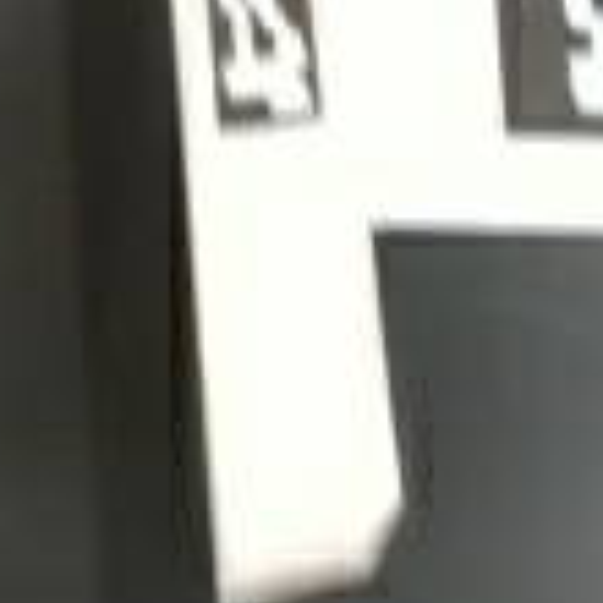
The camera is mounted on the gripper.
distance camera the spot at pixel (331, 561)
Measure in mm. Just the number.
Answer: 150
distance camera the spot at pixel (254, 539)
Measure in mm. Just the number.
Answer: 142
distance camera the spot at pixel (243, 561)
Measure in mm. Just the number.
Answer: 142
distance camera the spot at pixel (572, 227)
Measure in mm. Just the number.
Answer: 194
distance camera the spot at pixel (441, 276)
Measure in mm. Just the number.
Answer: 189
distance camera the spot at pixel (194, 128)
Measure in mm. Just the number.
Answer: 157
